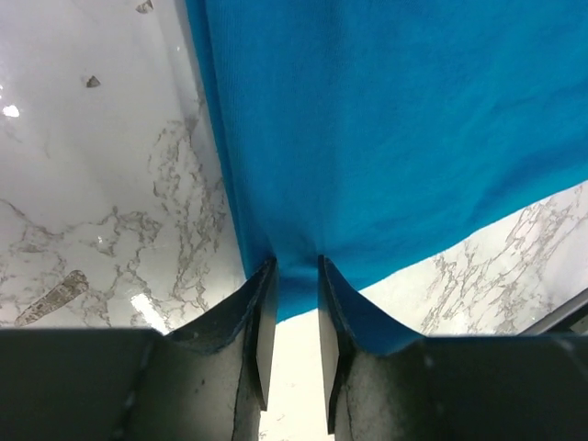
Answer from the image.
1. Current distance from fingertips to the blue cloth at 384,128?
It's 6.6 centimetres.
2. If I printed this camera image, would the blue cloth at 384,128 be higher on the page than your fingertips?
Yes.
